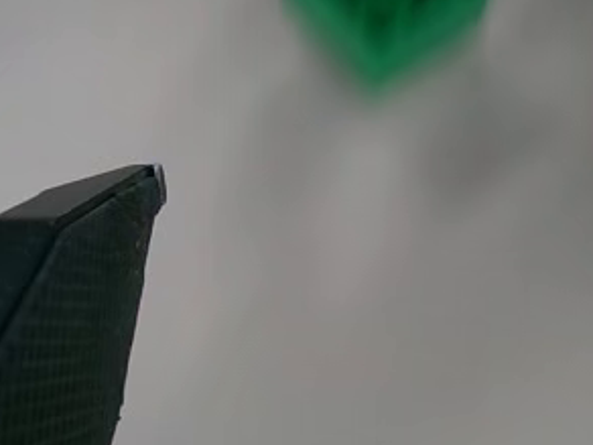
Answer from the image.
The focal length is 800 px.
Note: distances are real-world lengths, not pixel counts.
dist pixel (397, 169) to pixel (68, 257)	11.2 centimetres
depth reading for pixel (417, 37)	18.0 centimetres
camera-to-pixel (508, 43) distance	19.0 centimetres
